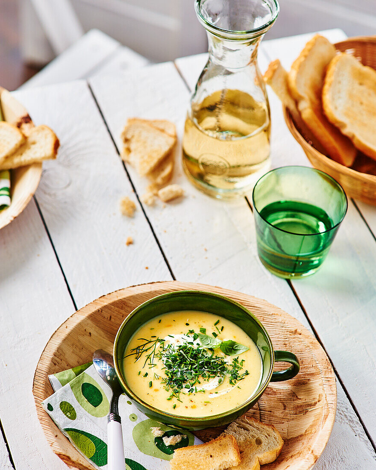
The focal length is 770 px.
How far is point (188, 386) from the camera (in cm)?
58.9
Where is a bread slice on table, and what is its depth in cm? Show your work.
Location: (312, 98)
Edges: (305, 45), (341, 164)
Size in pixels = √((341 − 305)² + (164 − 45)²) = 124 px
Physical size ≈ 12.7 cm
Depth = focal length × physical size / size in pixels = 770 × 12.7 / 124 = 78.9 cm
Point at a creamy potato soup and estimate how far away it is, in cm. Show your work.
Location: (192, 364)
Edges: (124, 357), (262, 370)
Size in pixels = √((262 − 124)² + (370 − 357)²) = 139 px
Physical size ≈ 10.7 cm
Depth = focal length × physical size / size in pixels = 770 × 10.7 / 139 = 59.3 cm
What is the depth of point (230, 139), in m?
0.75
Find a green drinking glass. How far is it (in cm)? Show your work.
Location: (296, 219)
Edges: (286, 277), (305, 166)
Size in pixels = √((305 − 286)² + (277 − 166)²) = 113 px
Physical size ≈ 10.6 cm
Depth = focal length × physical size / size in pixels = 770 × 10.6 / 113 = 72.2 cm
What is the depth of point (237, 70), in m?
0.73
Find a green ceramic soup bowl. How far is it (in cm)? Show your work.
Location: (215, 309)
Edges: (116, 335), (298, 368)
Size in pixels = √((298 − 116)² + (368 − 335)²) = 185 px
Physical size ≈ 14.3 cm
Depth = focal length × physical size / size in pixels = 770 × 14.3 / 185 = 59.5 cm
